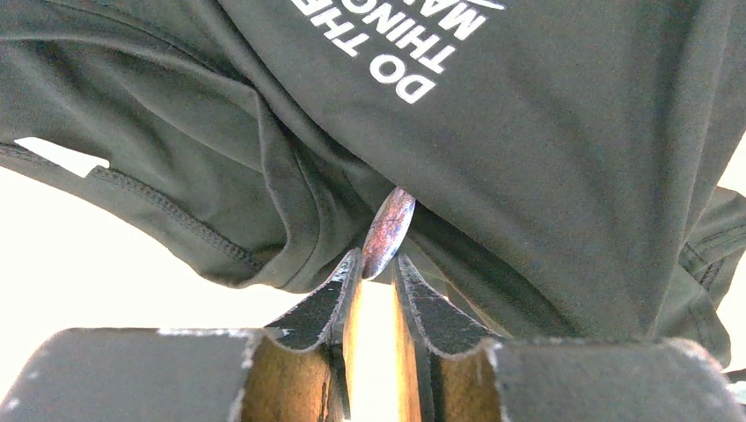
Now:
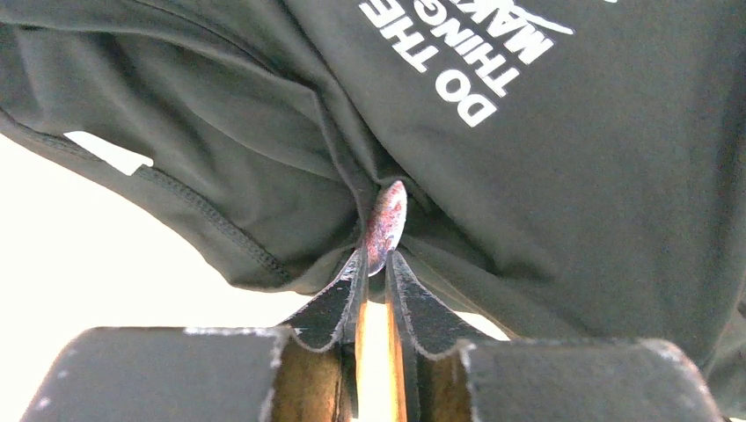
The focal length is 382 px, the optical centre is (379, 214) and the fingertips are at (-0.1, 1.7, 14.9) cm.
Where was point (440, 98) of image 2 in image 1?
[375, 81]
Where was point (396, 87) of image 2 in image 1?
[329, 70]
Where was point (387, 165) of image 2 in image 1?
[335, 150]
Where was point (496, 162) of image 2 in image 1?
[442, 135]
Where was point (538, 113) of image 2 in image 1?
[478, 86]
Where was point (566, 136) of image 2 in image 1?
[509, 105]
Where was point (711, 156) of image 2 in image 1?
[645, 122]
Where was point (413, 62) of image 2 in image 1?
[345, 48]
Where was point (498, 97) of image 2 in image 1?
[436, 73]
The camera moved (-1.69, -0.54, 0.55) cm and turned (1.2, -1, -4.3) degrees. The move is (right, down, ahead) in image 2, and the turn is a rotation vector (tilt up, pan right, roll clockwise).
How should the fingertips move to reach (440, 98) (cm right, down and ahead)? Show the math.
In image 1: (375, 81)
Lens distortion: small
With the camera's turn undone = (375, 81) rotated by (-1.2, 1, 4.3) degrees = (391, 90)
Parallax in x = 391 - 440 = -49 px
Pixels from centre = 391 - 379 = 12 px
Depth = (focal length × move right - pixels from centre × move ahead) / parallax = (382 × (-1.69) - 12 × 0.55) / (-49) = (-645.58 - 6.6) / (-49) = -652.18 / (-49) = 13.3 cm
Right of the camera = (x - centre x) × depth / focal length = (440 - 379) × 13.3 / 382 = 2.1 cm
Down from the camera = (y - centre y) × depth / focal length = (98 - 214) × 13.3 / 382 = -4.0 cm
Offset = (right, down, depth) - fingertips = (2.1, -4.0, 13.3) - (-0.1, 1.7, 14.9) = (2.2, -5.7, -1.6) cm
Between the fingers? no
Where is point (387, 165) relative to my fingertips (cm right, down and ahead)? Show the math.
In image 1: (335, 150)
Lens distortion: small
With the camera's turn undone = (335, 150) rotated by (-1.2, 1, 4.3) degrees = (346, 155)
Parallax in x = 346 - 387 = -41 px
Pixels from centre = 346 - 379 = -33 px
Depth = (focal length × move right - pixels from centre × move ahead) / parallax = (382 × (-1.69) - (-33) × 0.55) / (-41) = (-645.58 - (-18.15)) / (-41) = -627.43 / (-41) = 15.3 cm
Right of the camera = (x - centre x) × depth / focal length = (387 - 379) × 15.3 / 382 = 0.3 cm
Down from the camera = (y - centre y) × depth / focal length = (165 - 214) × 15.3 / 382 = -2.0 cm
Offset = (right, down, depth) - fingertips = (0.3, -2.0, 15.3) - (-0.1, 1.7, 14.9) = (0.4, -3.7, 0.4) cm
Between the fingers? no
